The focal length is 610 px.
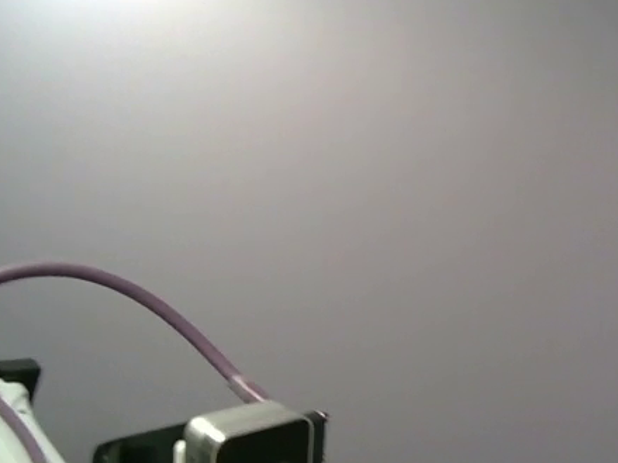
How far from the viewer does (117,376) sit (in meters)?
0.692

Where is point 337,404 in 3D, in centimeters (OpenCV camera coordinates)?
(3.5, 20.8, 73.1)

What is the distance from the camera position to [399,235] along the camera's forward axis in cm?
73.4

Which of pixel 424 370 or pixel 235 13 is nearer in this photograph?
pixel 235 13

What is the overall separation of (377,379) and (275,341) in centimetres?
13.5

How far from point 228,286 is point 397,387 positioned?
239 millimetres

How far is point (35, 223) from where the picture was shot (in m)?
0.674

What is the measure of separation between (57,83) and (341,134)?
29.5 cm

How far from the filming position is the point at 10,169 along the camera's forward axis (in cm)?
66.9

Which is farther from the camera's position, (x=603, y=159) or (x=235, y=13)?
(x=603, y=159)

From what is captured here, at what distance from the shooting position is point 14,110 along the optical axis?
0.668 m

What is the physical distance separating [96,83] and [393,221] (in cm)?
35.0

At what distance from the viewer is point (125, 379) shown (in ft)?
2.276

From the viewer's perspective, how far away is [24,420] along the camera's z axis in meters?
0.447

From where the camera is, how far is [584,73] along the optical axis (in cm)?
76.5

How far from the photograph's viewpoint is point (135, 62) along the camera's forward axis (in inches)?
26.86

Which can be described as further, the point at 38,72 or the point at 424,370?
the point at 424,370

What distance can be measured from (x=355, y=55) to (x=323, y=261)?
24.2 cm

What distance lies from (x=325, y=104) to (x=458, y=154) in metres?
0.173

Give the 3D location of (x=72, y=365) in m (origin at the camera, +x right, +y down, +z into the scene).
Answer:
(-0.243, 0.141, 0.685)

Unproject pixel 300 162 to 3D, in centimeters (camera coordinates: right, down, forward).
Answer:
(-0.6, -7.8, 71.2)
